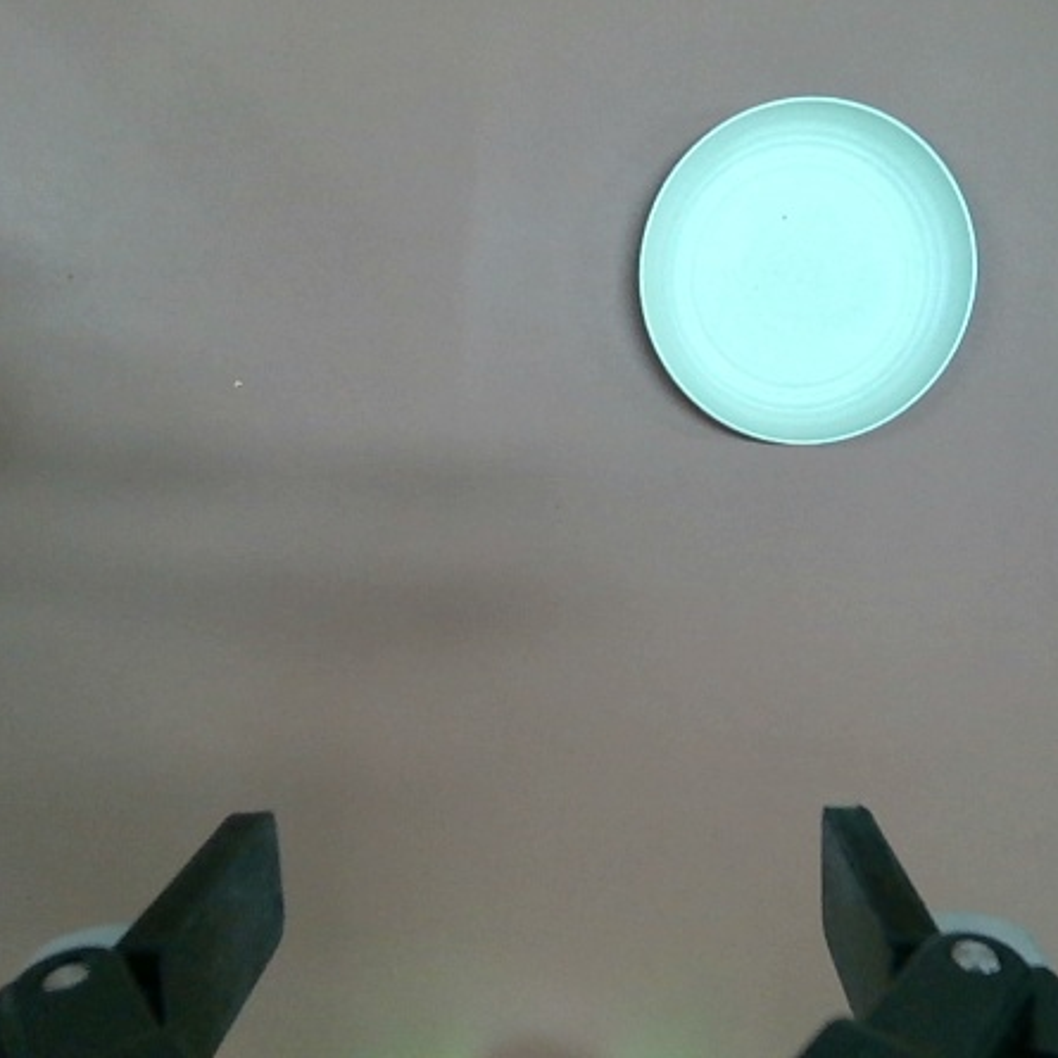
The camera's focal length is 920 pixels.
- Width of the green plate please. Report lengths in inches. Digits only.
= 9.0
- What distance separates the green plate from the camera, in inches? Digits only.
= 24.5
